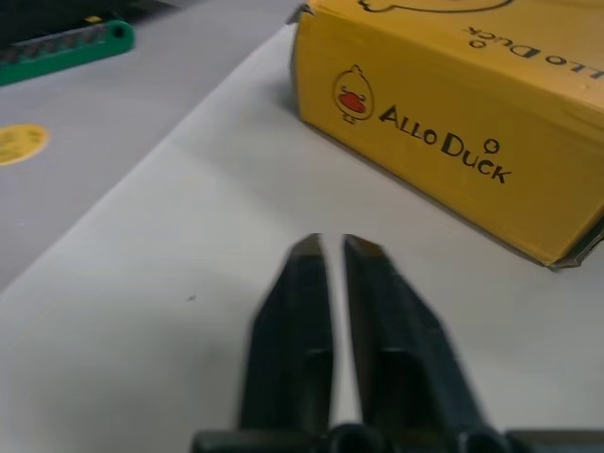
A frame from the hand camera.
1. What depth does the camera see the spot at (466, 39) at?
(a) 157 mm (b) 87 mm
a
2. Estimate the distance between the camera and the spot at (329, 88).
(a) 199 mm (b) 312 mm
a
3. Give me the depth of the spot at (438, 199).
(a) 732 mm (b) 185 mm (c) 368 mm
b
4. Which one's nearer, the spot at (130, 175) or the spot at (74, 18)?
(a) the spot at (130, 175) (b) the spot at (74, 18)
a
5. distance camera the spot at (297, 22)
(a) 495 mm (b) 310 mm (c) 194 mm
c
